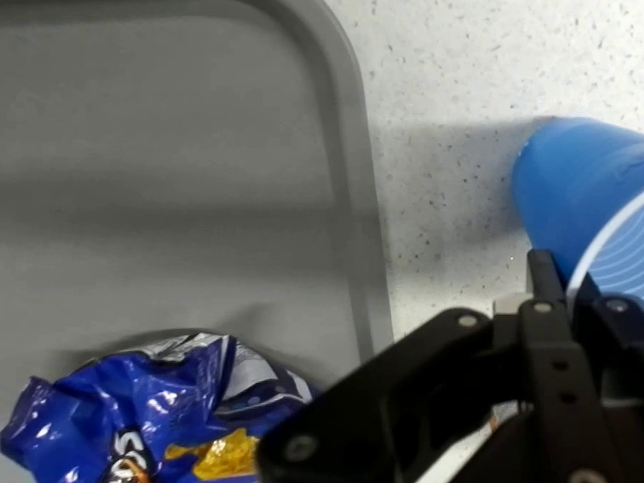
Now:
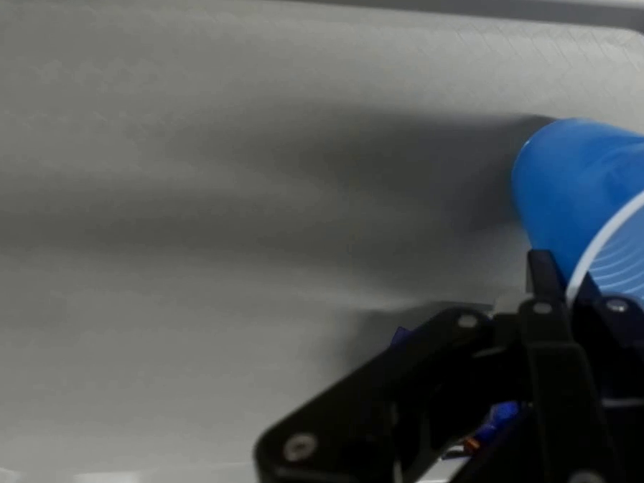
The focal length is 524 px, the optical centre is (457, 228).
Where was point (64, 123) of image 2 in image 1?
out of view
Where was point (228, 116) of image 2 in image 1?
out of view
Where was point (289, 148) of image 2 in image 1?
out of view
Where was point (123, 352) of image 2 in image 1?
out of view
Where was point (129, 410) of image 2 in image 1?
out of view
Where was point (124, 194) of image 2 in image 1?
out of view
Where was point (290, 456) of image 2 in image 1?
on the gripper
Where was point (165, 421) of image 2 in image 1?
out of view
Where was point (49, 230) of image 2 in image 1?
out of view
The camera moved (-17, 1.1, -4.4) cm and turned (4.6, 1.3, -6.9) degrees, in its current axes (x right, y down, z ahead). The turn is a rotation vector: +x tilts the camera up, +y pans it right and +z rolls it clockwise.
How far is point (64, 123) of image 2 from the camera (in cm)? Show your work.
Match in image 1: out of view, so can't triangulate
Estimated depth ≈ 23.4 cm
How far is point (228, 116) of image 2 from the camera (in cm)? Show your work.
Match in image 1: out of view, so can't triangulate
Estimated depth ≈ 24.3 cm
